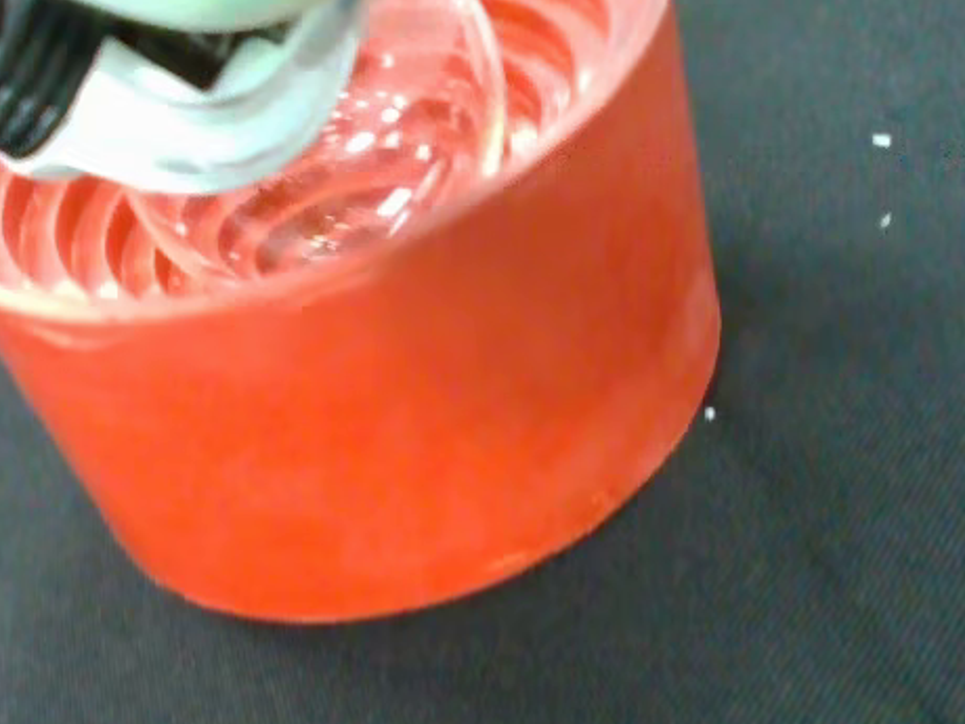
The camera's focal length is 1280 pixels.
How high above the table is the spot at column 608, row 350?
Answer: Its height is 24 millimetres.
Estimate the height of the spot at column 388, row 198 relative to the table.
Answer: It's 29 millimetres up.
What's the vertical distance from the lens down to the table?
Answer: The camera is at 124 millimetres.
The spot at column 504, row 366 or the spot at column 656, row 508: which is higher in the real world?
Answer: It's the spot at column 504, row 366.
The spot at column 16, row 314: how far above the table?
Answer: Its height is 50 millimetres.
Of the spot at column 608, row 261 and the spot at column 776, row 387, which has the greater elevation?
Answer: The spot at column 608, row 261 is higher.
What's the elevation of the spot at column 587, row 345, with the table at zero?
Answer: Its height is 27 millimetres.
